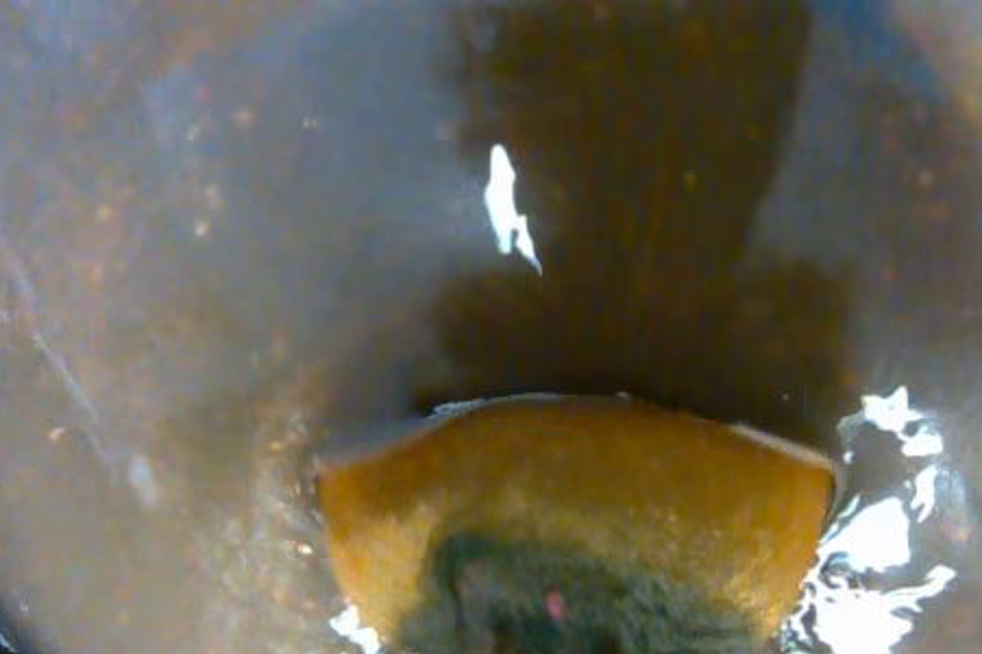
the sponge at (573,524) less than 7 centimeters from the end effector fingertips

yep

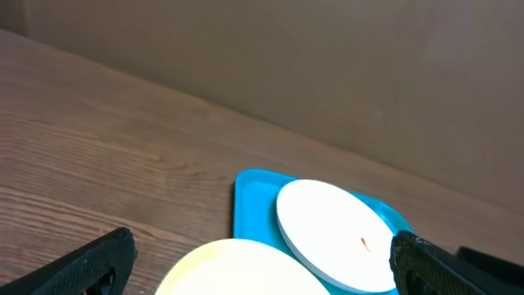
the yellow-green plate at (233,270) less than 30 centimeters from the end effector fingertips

yep

